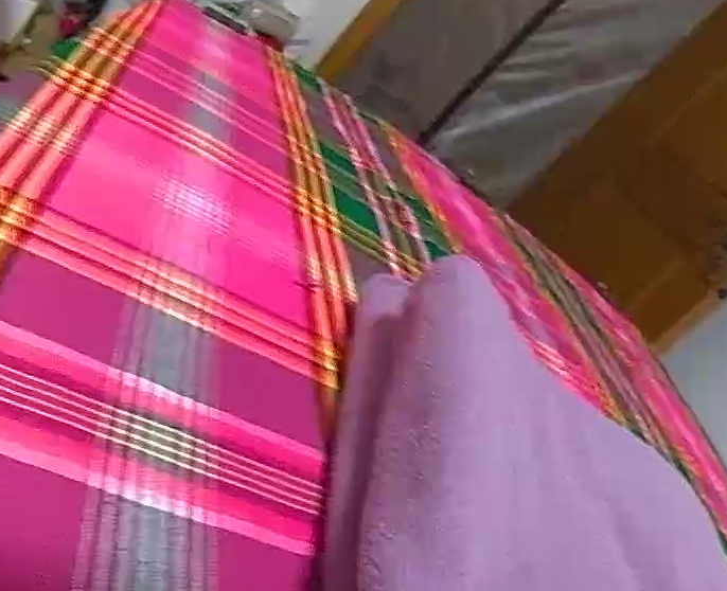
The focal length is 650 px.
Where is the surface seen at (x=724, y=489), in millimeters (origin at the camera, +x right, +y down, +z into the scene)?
(370, 182, 572)

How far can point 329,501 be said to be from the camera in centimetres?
18.1

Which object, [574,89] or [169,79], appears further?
[574,89]

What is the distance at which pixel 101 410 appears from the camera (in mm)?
156

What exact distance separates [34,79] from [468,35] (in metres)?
1.867

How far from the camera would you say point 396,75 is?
1979 mm

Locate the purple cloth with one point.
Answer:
(513, 512)

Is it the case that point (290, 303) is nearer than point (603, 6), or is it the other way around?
point (290, 303)

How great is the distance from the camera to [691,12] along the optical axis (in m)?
1.883

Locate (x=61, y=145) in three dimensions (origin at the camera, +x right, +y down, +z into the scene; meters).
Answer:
(-0.120, -0.066, 0.241)

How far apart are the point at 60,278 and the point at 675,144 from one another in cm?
174.1

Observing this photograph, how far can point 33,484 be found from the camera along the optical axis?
127 mm

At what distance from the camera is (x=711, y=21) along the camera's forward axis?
183.4 centimetres

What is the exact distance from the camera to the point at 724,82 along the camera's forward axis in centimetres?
157.7

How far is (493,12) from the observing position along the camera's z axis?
1.892 metres

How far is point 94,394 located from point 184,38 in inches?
15.60

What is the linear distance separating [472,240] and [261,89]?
0.210 m

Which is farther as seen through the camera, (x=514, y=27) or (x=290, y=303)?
(x=514, y=27)
